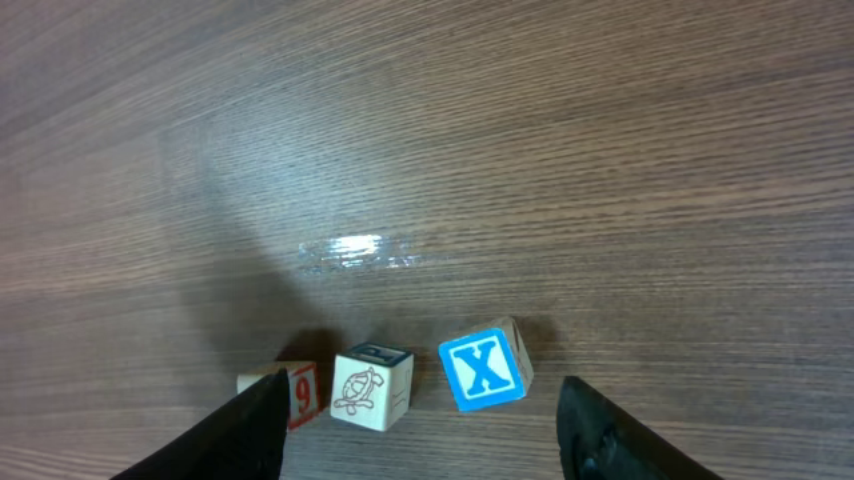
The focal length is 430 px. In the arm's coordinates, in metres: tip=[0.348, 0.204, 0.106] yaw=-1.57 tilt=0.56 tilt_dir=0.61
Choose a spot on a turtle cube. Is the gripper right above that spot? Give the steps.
Turtle cube: pixel (371, 384)
Going straight down, the gripper lands at: (496, 329)
Offset right in the picture ≈ -0.057 m
Offset up in the picture ≈ -0.029 m
Picture right, in the arm's axes = (cos(yaw), sin(yaw)) = (cos(-1.57), sin(-1.57)) = (0.001, -1.000)
Picture up, in the arm's axes = (-sin(yaw), cos(yaw)) = (1.000, 0.001)
Move = offset right × picture right + offset up × picture up = -0.057 × (0.001, -1.000) + (-0.029) × (1.000, 0.001) = (-0.029, 0.057) m
Target = tip + move = (0.348, 0.204) + (-0.029, 0.057) = (0.319, 0.261) m
Distance to move = √((-0.029)² + 0.057²) = 0.064 m
Lined up (within 0.02 m)? 0.064 ≥ 0.02, so no
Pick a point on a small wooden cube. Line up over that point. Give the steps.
Small wooden cube: pixel (485, 355)
Going straight down, the gripper lands at: (496, 329)
Offset right in the picture ≈ -0.005 m
Offset up in the picture ≈ -0.010 m
Picture right, in the arm's axes = (cos(yaw), sin(yaw)) = (cos(-1.57), sin(-1.57)) = (0.001, -1.000)
Picture up, in the arm's axes = (-sin(yaw), cos(yaw)) = (1.000, 0.001)
Move = offset right × picture right + offset up × picture up = -0.005 × (0.001, -1.000) + (-0.010) × (1.000, 0.001) = (-0.010, 0.005) m
Target = tip + move = (0.348, 0.204) + (-0.010, 0.005) = (0.338, 0.209) m
Distance to move = √((-0.010)² + 0.005²) = 0.011 m
Already lined up (within 0.02 m)? 0.011 < 0.02, so yes
